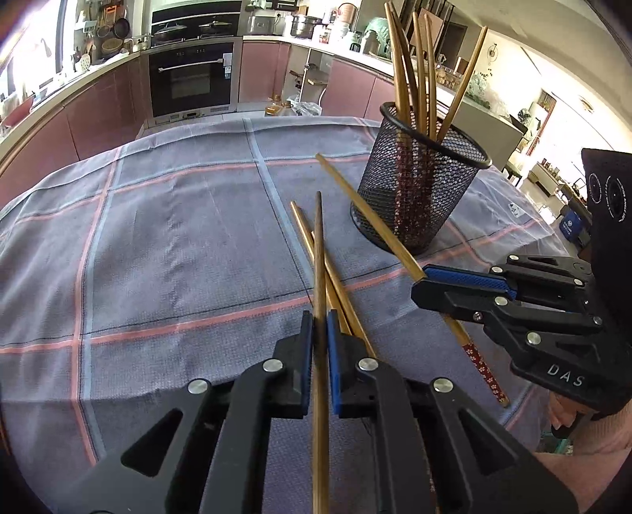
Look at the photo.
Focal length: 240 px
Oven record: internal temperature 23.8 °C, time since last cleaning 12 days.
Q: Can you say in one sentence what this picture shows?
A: Two black grippers are at work over a table covered in a grey-blue checked cloth, with wooden chopsticks lying on it and standing in a black mesh holder, and a kitchen with pink cabinets in the background.
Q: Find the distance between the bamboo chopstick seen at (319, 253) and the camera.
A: ~6.1 inches
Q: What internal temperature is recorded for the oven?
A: The oven's recorded internal temperature is 23.8 °C.
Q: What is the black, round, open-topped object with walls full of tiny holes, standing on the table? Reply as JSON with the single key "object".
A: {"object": "mesh cup"}
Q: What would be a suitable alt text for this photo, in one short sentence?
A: Robot grippers handle chopsticks on a checked tablecloth beside a mesh cup, with a kitchen behind.
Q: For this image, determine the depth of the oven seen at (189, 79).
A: ~57.5 inches
